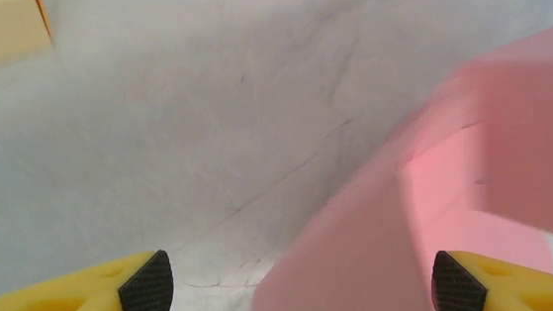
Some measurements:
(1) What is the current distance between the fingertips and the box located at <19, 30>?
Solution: 189 millimeters
